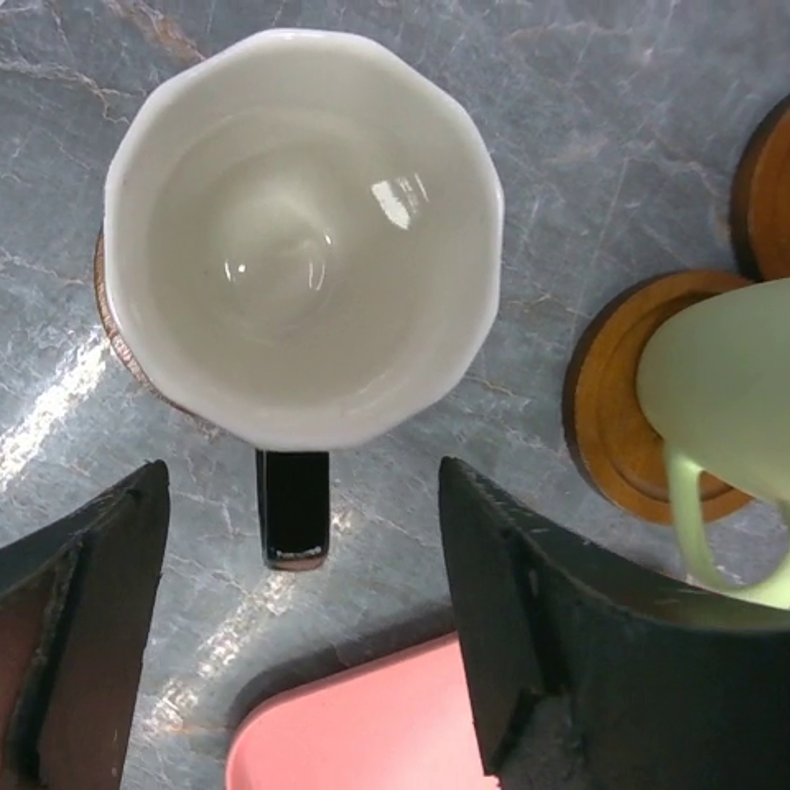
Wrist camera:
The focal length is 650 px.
sideways offset the pink rectangular tray at (387, 724) vs gripper
Answer in cm. 3.5 cm right.
How far forward along the tool axis does the pale green mug at (734, 371) sit relative to the gripper's fingertips in cm? 5.8 cm.
Looking at the image, how far left or right of the fingertips is the pale green mug at (734, 371) in cm? 14.0 cm right.
Checking: how far is the pink rectangular tray at (387, 724) from my camera right now in cm? 27.9 cm.
